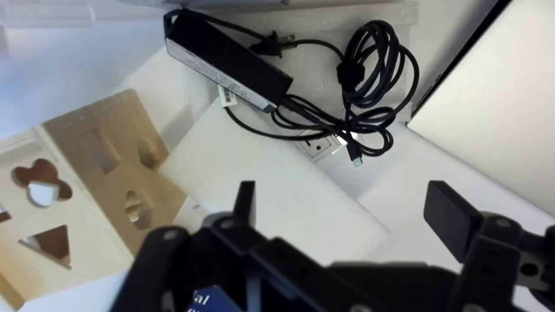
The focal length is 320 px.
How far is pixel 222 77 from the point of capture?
272 millimetres

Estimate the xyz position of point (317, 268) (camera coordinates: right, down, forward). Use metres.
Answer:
(0.010, 0.030, 0.086)

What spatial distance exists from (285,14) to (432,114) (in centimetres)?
18.6

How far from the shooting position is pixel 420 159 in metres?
0.369

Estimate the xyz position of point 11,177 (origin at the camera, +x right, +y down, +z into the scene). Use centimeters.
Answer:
(-20.1, 1.5, 23.9)

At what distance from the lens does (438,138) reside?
1.151 feet

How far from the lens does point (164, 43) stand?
1.056 feet

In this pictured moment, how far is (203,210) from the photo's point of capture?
15.73 inches

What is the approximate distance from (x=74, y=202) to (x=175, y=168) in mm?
114

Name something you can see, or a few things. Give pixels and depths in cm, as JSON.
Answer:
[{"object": "pale wooden shape-sorter", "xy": [110, 186], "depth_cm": 25.7}]

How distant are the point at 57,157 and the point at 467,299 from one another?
25.0 cm

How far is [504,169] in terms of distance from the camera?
36.5 centimetres

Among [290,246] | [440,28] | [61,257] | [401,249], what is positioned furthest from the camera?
[401,249]

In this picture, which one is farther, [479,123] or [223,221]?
[479,123]

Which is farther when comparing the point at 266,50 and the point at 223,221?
the point at 266,50

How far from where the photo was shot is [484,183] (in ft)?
1.241

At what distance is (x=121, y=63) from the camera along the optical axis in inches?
12.96

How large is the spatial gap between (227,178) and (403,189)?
0.210 metres
